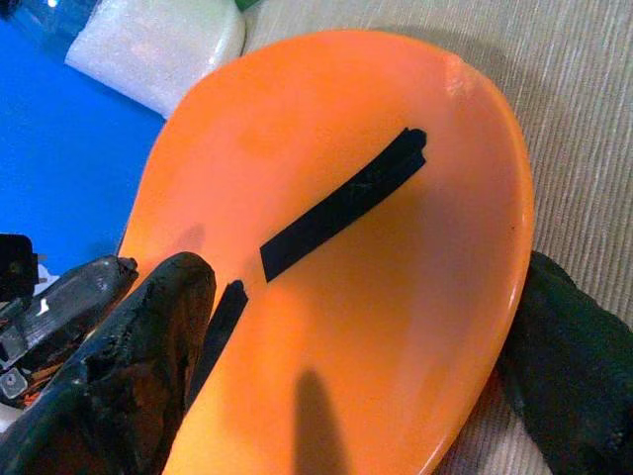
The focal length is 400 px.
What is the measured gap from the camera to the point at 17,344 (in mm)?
204

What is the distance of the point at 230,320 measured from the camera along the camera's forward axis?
0.151 m

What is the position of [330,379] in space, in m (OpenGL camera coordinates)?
(0.004, -0.039, -0.108)

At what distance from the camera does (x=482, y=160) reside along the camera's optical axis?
0.086 meters

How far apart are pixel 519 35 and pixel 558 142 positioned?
4.5 cm

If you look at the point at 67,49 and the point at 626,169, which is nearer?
the point at 626,169

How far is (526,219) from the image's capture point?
0.073 metres

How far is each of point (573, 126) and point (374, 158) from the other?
55 mm

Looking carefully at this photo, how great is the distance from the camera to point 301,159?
0.152 m

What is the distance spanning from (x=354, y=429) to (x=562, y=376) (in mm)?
48

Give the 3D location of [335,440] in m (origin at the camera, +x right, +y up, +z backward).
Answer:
(0.005, -0.051, -0.098)

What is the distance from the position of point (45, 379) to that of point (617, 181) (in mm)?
254

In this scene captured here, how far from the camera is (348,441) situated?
3.74 inches

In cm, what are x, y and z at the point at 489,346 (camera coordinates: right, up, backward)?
(3.2, -2.1, -7.4)

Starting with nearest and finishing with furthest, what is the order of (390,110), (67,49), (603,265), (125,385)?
(125,385) → (603,265) → (390,110) → (67,49)

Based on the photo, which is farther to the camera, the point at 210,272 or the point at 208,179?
the point at 208,179

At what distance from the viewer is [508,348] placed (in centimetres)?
7.8

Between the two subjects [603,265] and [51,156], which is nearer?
[603,265]

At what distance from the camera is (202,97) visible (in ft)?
0.670

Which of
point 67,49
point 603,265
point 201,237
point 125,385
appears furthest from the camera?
point 67,49

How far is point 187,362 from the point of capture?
78mm

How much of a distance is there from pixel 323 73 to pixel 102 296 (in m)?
0.151

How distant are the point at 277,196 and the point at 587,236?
102 mm
